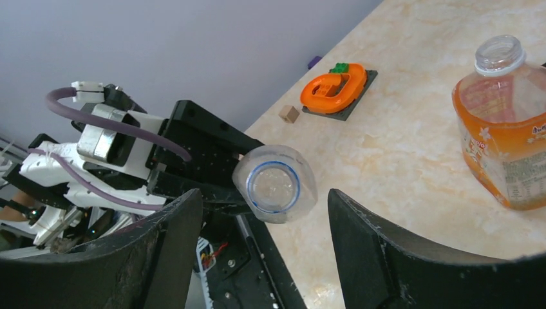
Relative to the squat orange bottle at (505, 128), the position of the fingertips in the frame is lower.
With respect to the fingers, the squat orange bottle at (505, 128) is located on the right.
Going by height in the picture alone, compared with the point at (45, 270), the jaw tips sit higher.
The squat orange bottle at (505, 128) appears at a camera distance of 0.23 m.
